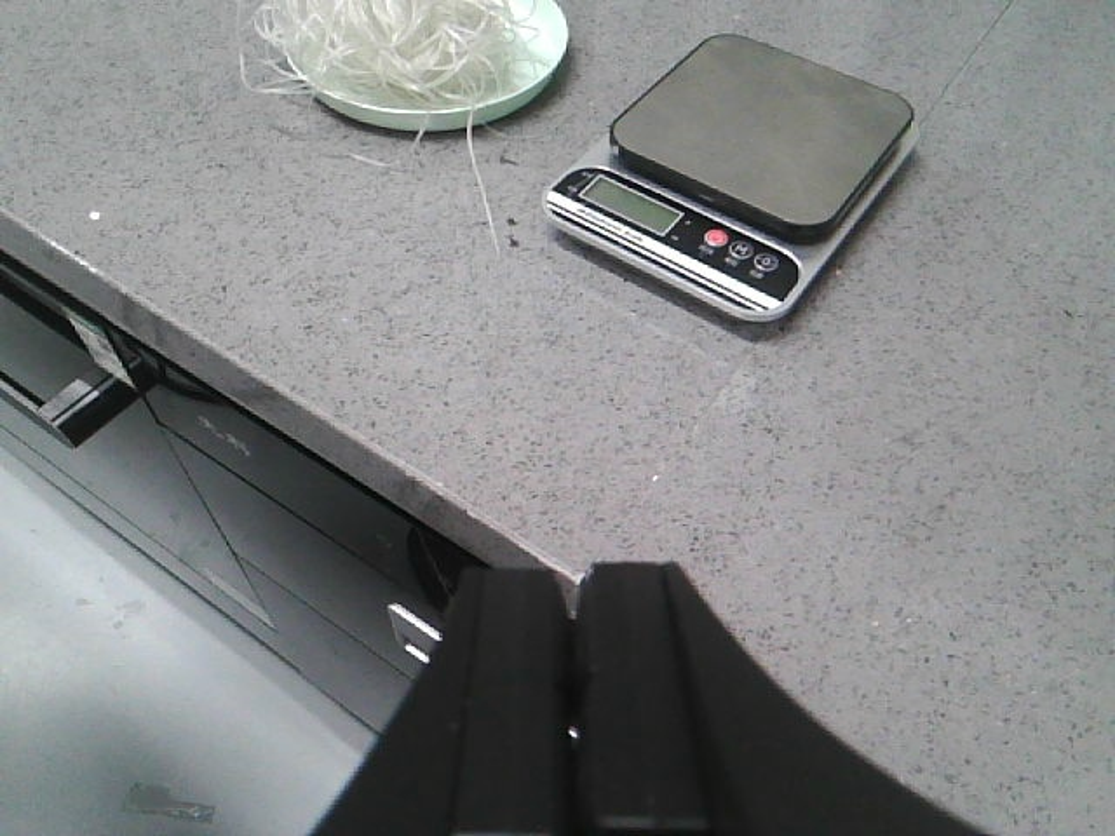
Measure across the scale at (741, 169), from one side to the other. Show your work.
Real size ≈ 14.2 cm
Edges: (643, 96), (839, 244)
Size in pixels = √((839 − 643)² + (244 − 96)²) = 246 px
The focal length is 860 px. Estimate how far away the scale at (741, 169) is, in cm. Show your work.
Depth = focal length × real size / size in pixels = 860 × 14.2 / 246 = 49.6 cm
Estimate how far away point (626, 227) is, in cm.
45.2
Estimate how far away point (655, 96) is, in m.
0.498
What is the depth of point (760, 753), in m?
0.074
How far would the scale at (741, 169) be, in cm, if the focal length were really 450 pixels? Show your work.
Depth = focal length × real size / size in pixels = 450 × 14.2 / 246 = 26.0 cm
